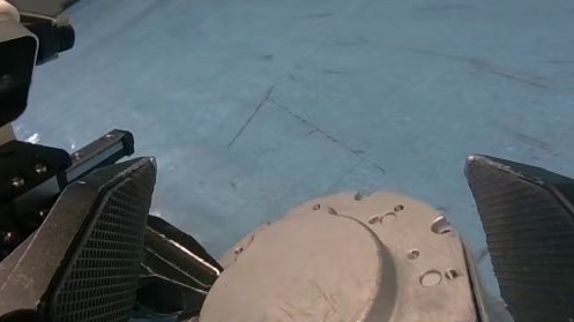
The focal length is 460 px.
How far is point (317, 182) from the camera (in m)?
0.23
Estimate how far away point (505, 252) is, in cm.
8.7
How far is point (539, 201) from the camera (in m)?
0.08
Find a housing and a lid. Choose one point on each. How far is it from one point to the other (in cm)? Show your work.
Housing: pixel (439, 306), depth ≈ 10.1 cm
Lid: pixel (292, 301), depth ≈ 11.2 cm
Difference across the image ≈ 3.2 cm
Depth difference = 11.2 − 10.1 = 1.1 cm
Distance = √(difference across the image² + depth difference²) = √(3.2² + 1.1²) = 3.4 cm
